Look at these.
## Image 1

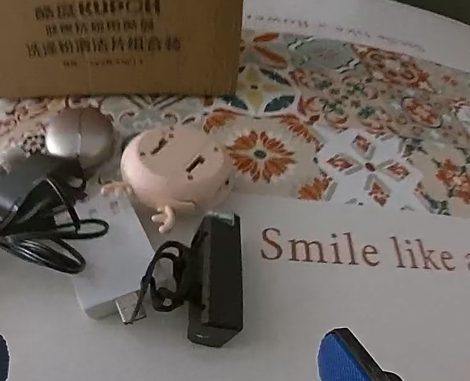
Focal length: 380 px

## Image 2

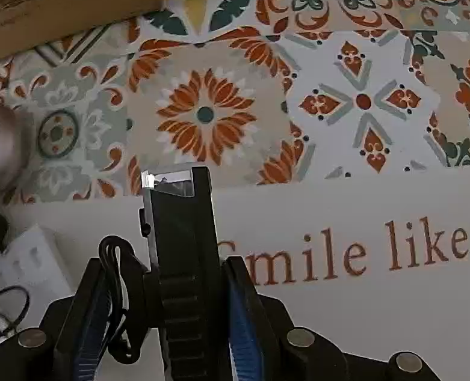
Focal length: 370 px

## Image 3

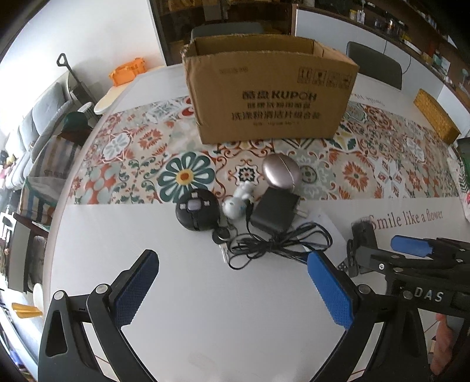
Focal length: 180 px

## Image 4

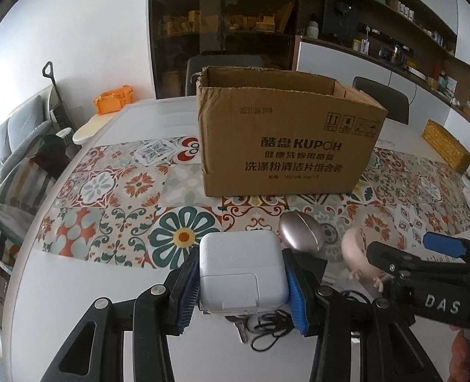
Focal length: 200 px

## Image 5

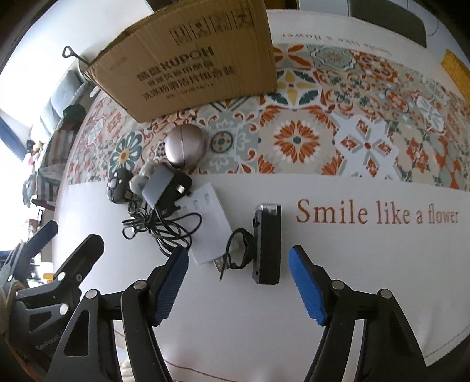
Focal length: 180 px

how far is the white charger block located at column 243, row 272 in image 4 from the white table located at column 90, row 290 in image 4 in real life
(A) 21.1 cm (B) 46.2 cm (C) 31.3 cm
(A) 21.1 cm
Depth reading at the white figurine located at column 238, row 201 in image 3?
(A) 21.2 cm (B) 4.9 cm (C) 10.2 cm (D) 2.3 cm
(A) 21.2 cm
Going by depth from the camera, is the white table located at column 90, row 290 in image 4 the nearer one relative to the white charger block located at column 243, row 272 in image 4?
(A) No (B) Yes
(A) No
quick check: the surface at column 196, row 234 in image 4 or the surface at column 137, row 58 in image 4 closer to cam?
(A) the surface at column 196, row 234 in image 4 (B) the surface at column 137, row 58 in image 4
(A) the surface at column 196, row 234 in image 4
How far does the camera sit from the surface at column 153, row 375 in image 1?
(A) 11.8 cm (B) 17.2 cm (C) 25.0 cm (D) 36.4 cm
(B) 17.2 cm
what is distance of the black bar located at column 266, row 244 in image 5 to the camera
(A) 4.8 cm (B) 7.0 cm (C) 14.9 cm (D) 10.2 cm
(C) 14.9 cm
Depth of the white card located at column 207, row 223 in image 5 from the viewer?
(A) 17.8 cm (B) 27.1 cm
(A) 17.8 cm
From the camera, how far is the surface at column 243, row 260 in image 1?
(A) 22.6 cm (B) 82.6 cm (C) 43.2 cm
(A) 22.6 cm
